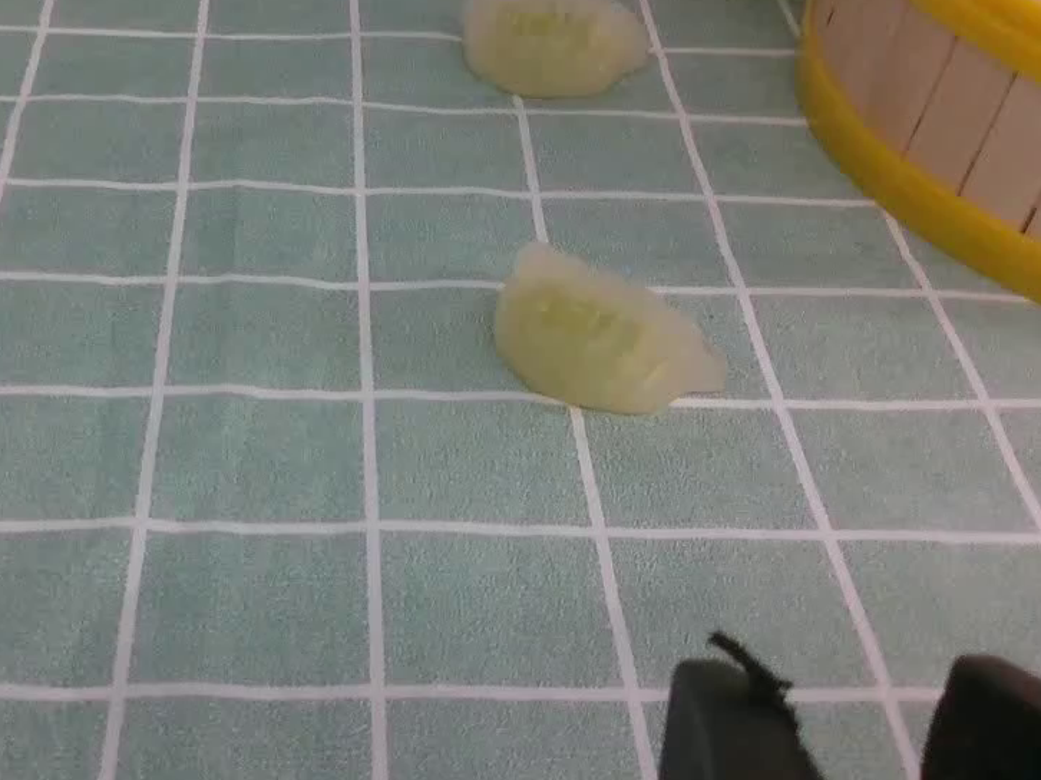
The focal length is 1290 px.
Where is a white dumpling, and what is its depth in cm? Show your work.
Position in the image: (555, 43)
Edges: (465, 37), (645, 37)
Span in the image = 645 - 465 = 180 px
Actual span ~ 6.1 cm
Distance from the camera = focal length * actual span / span in the image = 1290 * 6.1 / 180 = 43.7 cm
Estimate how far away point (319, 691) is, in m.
0.246
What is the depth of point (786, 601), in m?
0.267
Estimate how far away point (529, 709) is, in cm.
24.5
